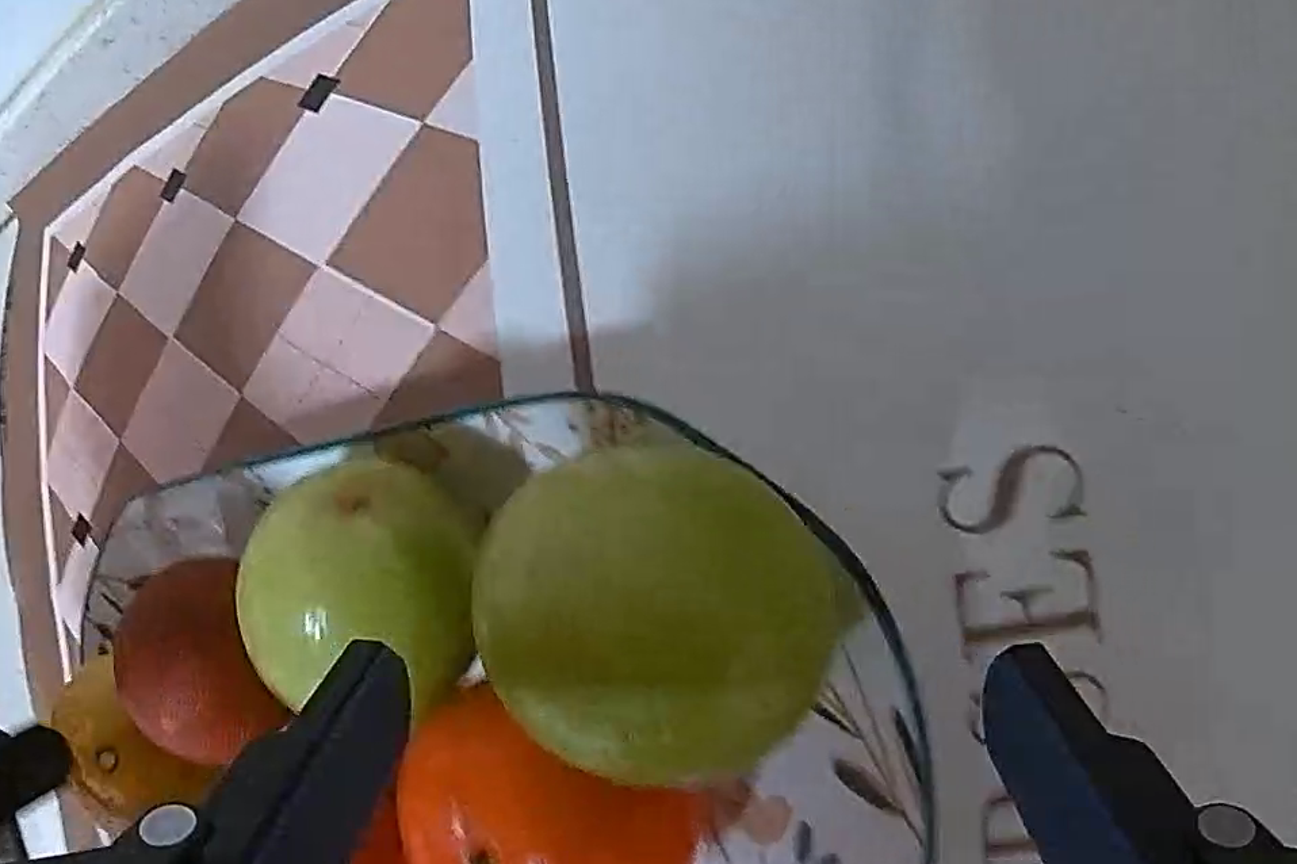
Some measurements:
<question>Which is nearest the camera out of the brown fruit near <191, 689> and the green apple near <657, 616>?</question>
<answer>The green apple.</answer>
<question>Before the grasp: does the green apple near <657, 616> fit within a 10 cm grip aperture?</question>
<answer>Yes.</answer>
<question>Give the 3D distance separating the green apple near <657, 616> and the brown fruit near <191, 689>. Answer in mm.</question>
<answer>Around 127 mm.</answer>
